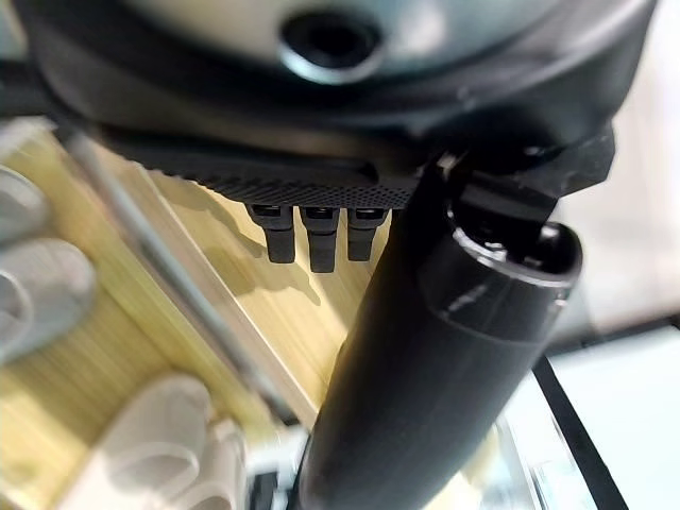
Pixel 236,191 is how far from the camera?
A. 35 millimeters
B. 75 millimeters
B
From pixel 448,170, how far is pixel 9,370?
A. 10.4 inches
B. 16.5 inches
B
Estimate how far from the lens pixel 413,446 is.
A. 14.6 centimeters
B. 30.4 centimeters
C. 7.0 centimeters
C
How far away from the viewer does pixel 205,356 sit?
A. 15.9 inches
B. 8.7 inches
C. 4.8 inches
A
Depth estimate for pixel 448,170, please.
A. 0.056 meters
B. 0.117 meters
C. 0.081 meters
A
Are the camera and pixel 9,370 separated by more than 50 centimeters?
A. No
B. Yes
A
